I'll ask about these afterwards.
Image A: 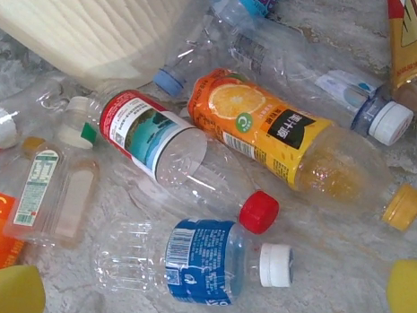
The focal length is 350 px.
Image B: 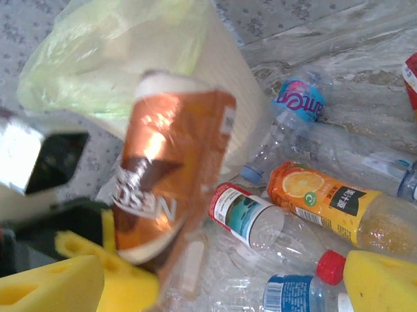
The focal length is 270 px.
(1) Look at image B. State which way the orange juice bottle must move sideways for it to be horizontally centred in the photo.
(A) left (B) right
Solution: A
